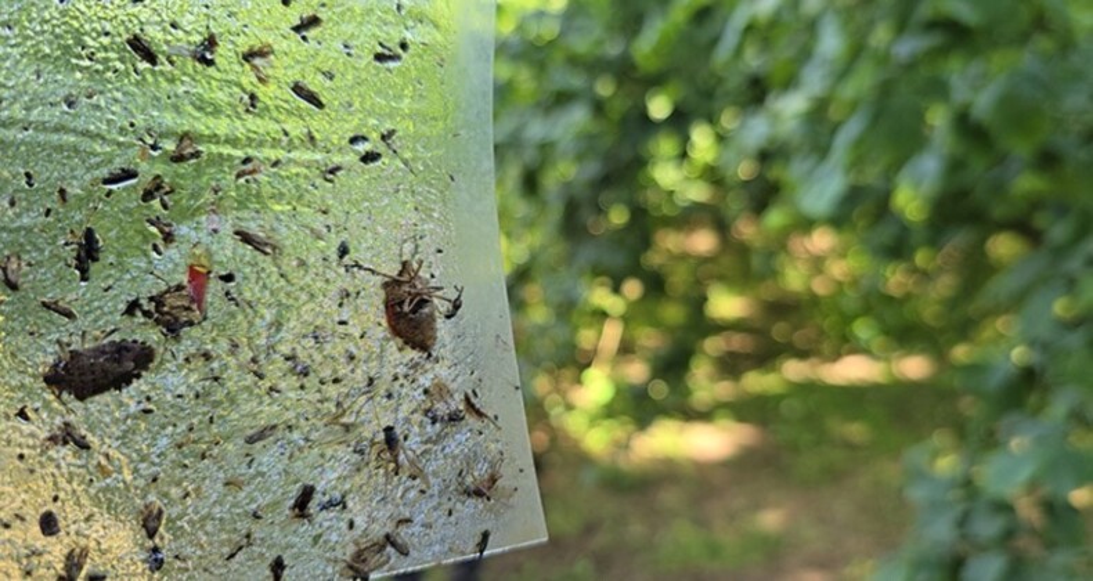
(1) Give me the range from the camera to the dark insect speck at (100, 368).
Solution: 21.0 cm
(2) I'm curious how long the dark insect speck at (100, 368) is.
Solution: 1.5 cm
